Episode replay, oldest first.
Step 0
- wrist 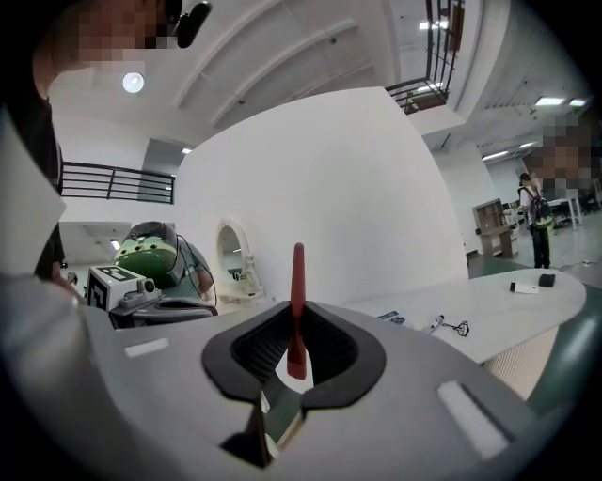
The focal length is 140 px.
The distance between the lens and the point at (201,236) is 5.6 feet.
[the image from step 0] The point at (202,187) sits 5.5 feet from the camera.
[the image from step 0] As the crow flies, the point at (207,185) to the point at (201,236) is 2.3 feet.
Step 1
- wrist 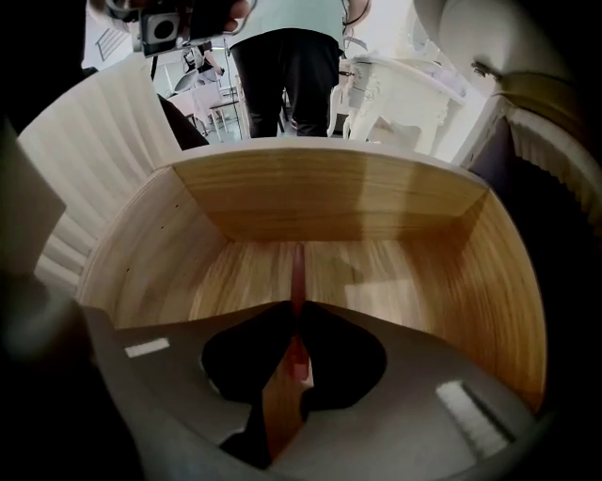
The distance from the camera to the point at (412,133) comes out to 1.6 feet.
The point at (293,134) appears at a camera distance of 4.5 feet.
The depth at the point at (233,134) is 4.8 feet.
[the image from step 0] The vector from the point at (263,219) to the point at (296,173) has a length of 1.4 feet.
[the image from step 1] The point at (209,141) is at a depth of 4.6 feet.
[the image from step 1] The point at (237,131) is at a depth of 4.9 feet.
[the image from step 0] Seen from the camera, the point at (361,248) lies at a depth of 2.4 feet.
